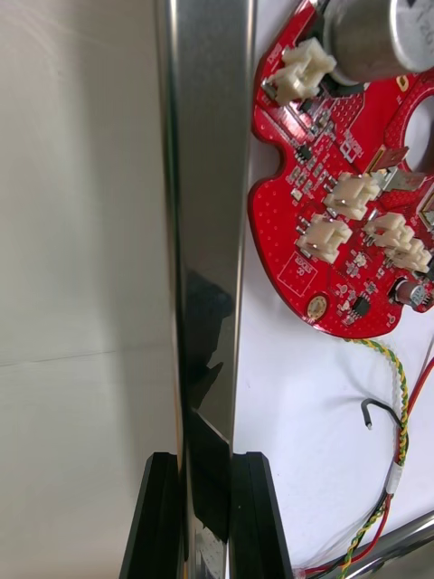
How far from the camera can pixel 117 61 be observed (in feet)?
0.29

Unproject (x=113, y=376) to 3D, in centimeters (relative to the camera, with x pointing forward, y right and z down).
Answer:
(13.1, -3.5, 3.2)

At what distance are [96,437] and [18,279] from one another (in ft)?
0.24

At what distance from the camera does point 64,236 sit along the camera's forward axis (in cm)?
10.3

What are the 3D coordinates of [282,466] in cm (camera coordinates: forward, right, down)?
(18.9, 3.9, 9.5)

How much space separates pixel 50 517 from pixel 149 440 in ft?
0.20

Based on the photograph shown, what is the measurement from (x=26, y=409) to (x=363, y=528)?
0.25m

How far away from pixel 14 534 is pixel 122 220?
0.501 ft

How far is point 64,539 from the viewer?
16.8 cm

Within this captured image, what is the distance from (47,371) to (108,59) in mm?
97

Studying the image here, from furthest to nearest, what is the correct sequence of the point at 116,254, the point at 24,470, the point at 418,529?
the point at 418,529 > the point at 24,470 > the point at 116,254

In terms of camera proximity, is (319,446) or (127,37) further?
(319,446)

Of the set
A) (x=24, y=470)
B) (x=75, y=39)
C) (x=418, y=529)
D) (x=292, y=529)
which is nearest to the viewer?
(x=75, y=39)

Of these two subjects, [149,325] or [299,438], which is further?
[299,438]

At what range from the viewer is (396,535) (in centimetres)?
27.5

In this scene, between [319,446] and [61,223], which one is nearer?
[61,223]

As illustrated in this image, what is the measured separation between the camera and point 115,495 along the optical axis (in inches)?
6.38

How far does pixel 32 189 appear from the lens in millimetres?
95

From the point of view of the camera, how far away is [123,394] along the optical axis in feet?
0.45

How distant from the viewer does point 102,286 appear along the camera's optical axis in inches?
4.45

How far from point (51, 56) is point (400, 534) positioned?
36.4 cm

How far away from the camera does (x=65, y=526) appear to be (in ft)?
0.54

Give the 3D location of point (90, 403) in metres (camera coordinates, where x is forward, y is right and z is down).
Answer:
(0.134, -0.045, 0.043)
